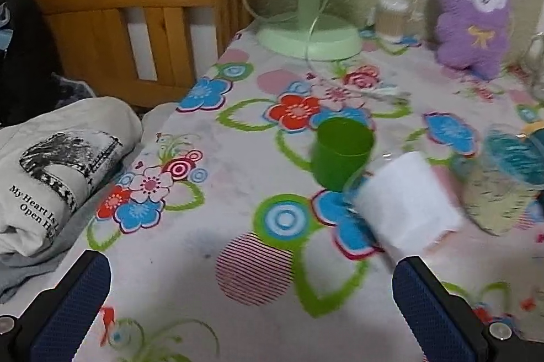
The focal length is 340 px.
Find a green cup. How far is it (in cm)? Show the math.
Position in the image: (355, 138)
Edges: (326, 188), (352, 119)
Size in pixels = sqrt((352 - 326)**2 + (188 - 119)**2) = 74 px
Physical size ~ 6.8 cm
Depth = focal length * physical size / size in pixels = 340 * 6.8 / 74 = 31.2 cm
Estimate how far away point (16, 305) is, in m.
0.349
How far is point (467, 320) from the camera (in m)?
0.069
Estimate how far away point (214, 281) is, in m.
0.235
